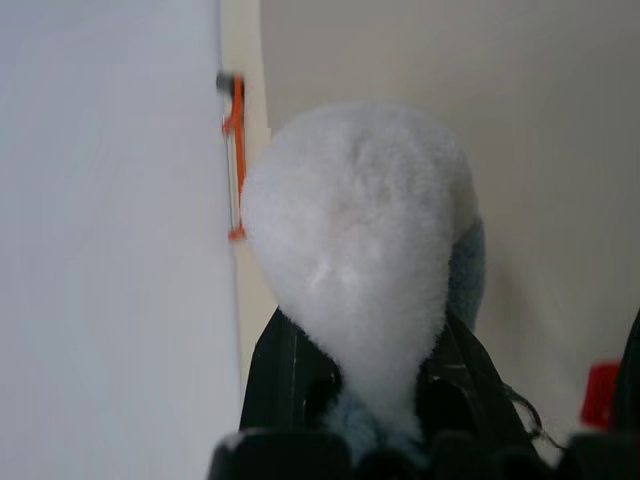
Of the spot at pixel (594, 369) and the spot at pixel (429, 267), the camera is closer to the spot at pixel (429, 267).
The depth of the spot at pixel (276, 159) is 7 centimeters.
The spot at pixel (377, 146) has a depth from the camera of 7 centimeters.
The distance between the lens and the spot at pixel (451, 349) is 6 centimeters.
The direct distance between the spot at pixel (335, 166) and the spot at pixel (594, 369) works out to 12 centimeters.
The spot at pixel (165, 385) lies at roughly 54 centimeters from the camera.
The 3D distance between the spot at pixel (377, 146) and the spot at pixel (451, 349) comes to 4 centimeters.
